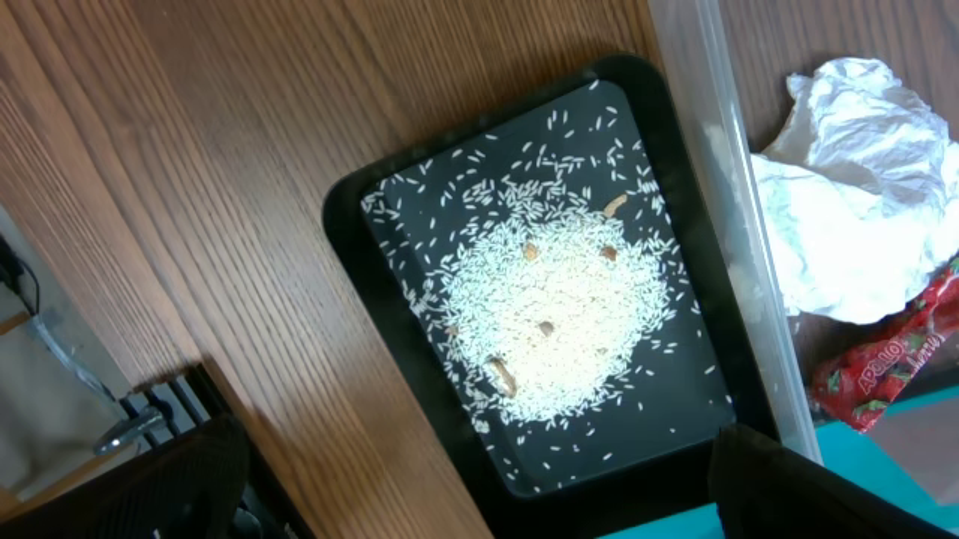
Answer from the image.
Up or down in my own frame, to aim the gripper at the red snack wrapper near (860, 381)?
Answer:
down
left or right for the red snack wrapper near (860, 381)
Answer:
right
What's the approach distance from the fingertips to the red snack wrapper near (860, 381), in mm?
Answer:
about 152 millimetres
